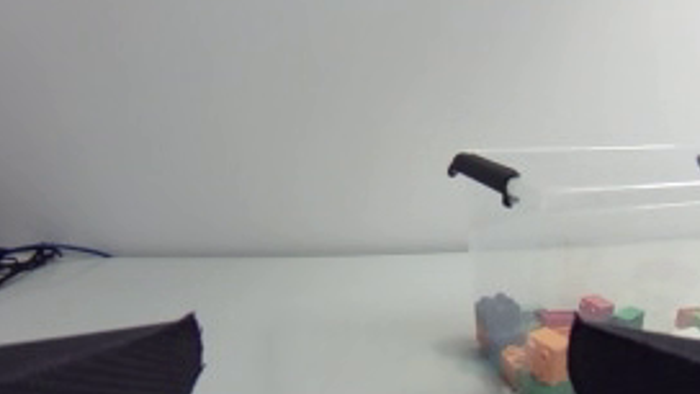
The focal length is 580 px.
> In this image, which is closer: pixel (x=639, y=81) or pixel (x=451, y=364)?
pixel (x=451, y=364)
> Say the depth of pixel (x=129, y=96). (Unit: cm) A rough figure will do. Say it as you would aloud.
seventy-seven centimetres
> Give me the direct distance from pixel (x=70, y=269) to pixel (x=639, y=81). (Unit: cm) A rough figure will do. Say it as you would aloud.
eighty-six centimetres
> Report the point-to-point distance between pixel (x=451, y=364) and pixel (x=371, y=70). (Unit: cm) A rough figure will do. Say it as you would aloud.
forty-two centimetres
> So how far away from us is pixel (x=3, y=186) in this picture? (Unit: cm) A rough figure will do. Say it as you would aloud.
seventy-nine centimetres
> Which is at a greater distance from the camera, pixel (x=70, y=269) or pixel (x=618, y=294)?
pixel (x=70, y=269)
